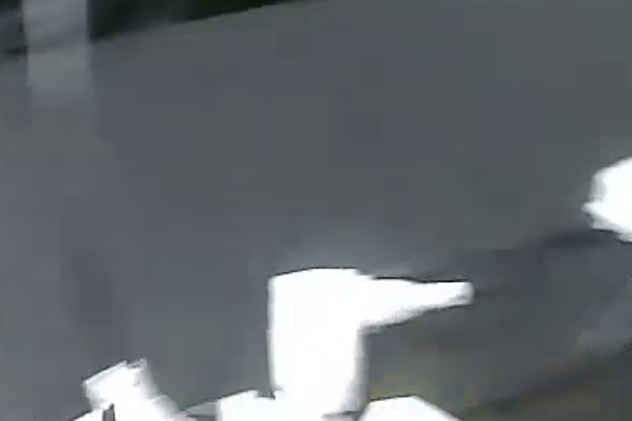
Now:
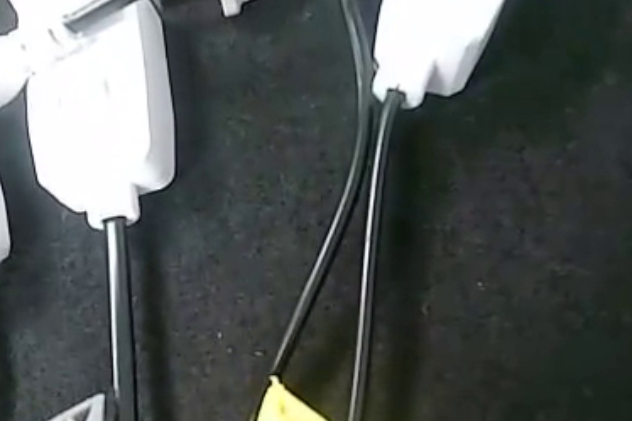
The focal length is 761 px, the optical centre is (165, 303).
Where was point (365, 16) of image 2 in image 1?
out of view
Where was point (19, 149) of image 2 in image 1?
out of view
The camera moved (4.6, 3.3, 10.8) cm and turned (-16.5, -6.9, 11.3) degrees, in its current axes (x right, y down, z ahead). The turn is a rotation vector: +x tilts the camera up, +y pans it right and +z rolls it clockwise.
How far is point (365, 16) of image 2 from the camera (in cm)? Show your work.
Match in image 1: out of view, so can't triangulate
Estimated depth ~ 16.9 cm
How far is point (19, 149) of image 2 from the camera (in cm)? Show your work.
Match in image 1: out of view, so can't triangulate
Estimated depth ~ 19.9 cm
